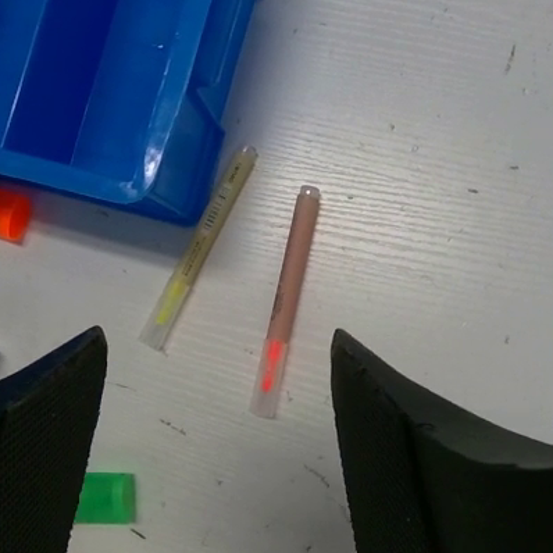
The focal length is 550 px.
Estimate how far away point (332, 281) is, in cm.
27.7
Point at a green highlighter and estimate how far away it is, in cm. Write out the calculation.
Location: (109, 493)
Edge pixels: (105, 474), (105, 524)
Size in pixels = 524 - 474 = 50 px
Real size ≈ 2.6 cm
Distance from the camera = focal length · real size / size in pixels = 550 · 2.6 / 50 = 28.6 cm
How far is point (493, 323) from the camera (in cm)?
25.9
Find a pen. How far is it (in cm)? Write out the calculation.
Location: (266, 396)
Edge pixels: (262, 415), (310, 187)
Size in pixels = √((310 - 262)² + (415 - 187)²) = 233 px
Real size ≈ 11.8 cm
Distance from the camera = focal length · real size / size in pixels = 550 · 11.8 / 233 = 27.9 cm
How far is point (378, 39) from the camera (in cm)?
28.2
